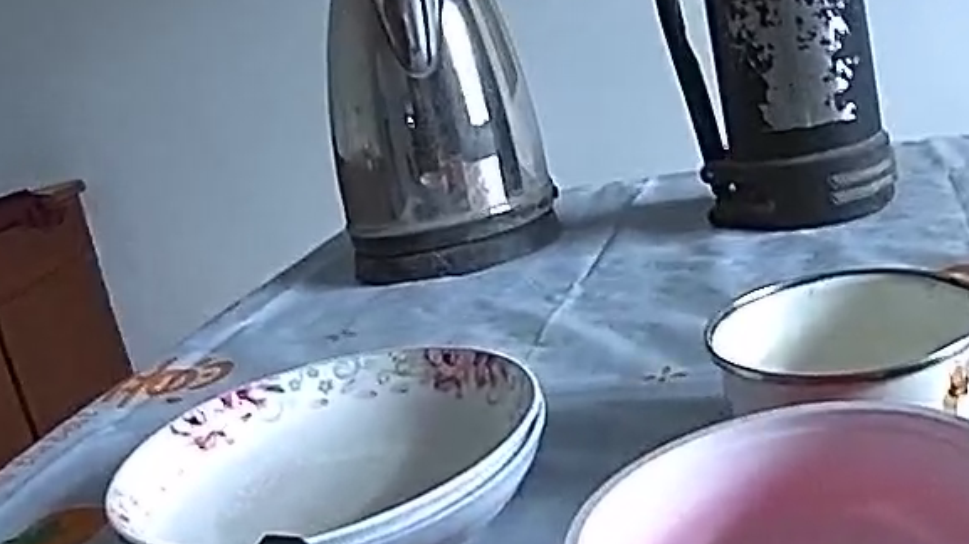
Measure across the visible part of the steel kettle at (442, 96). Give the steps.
Real size ~ 14.7 cm
Opposite edges: (329, 117), (524, 82)
Apparent size = sqrt((524 - 329)**2 + (117 - 82)**2) = 198 px
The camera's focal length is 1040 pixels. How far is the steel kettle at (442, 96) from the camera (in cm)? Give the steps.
Depth = focal length * real size / apparent size = 1040 * 14.7 / 198 = 77.2 cm
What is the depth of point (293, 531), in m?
0.373
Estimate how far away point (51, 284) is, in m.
2.227
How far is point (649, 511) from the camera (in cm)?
28.2
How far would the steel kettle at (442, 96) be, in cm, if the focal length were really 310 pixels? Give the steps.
Depth = focal length * real size / apparent size = 310 * 14.7 / 198 = 23.0 cm
